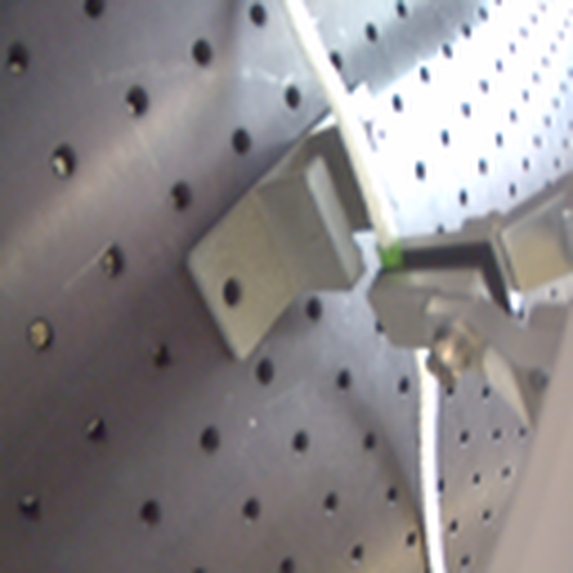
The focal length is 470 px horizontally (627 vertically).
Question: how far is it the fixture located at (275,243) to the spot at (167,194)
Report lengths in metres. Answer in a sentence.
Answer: The segment joining the fixture located at (275,243) and the spot at (167,194) has a length of 0.038 metres.

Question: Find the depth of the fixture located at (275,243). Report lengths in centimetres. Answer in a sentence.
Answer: From where the picture was taken, the fixture located at (275,243) is about 15.4 centimetres away.

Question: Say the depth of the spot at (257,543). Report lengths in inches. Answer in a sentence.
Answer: The depth of the spot at (257,543) is 6.1 inches.

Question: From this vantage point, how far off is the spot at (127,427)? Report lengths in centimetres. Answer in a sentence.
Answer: Measured from the camera, the spot at (127,427) is 12.8 centimetres away.

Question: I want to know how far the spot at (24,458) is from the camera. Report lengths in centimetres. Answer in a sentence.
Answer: The spot at (24,458) lies at roughly 11.0 centimetres from the camera.

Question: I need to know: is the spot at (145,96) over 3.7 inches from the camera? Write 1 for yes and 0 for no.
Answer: 1

